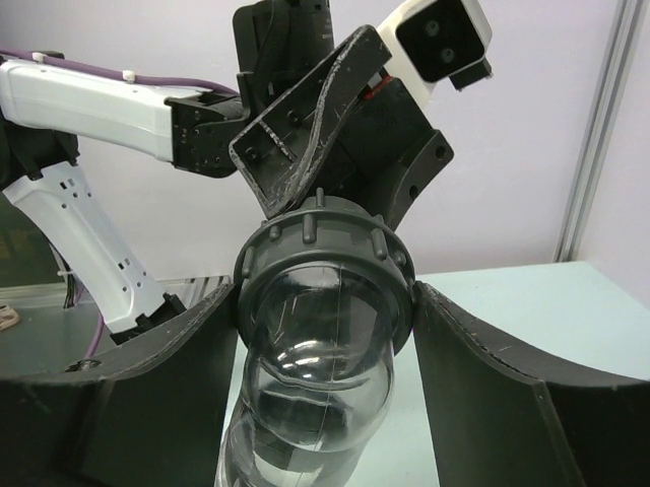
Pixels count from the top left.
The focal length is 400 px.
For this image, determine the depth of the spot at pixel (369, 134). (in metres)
about 0.245 m
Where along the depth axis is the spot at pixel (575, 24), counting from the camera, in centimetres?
about 66.3 cm
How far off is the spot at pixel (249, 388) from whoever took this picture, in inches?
about 5.1 in
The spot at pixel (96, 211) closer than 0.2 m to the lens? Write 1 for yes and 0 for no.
0
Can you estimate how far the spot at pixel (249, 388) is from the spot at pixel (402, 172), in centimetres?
about 15.7 cm
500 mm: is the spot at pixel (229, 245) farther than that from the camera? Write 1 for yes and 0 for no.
1
